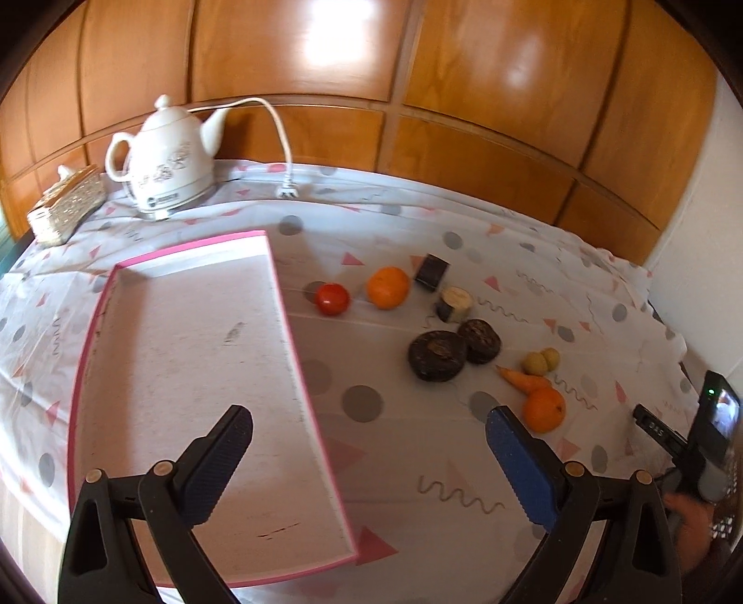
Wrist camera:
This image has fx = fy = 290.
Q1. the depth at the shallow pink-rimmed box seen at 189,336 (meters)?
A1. Approx. 0.205 meters

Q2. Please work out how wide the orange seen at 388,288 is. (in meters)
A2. Approx. 0.036 meters

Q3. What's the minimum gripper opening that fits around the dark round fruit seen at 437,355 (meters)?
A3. Approx. 0.046 meters

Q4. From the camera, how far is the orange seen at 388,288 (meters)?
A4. Approx. 0.247 meters

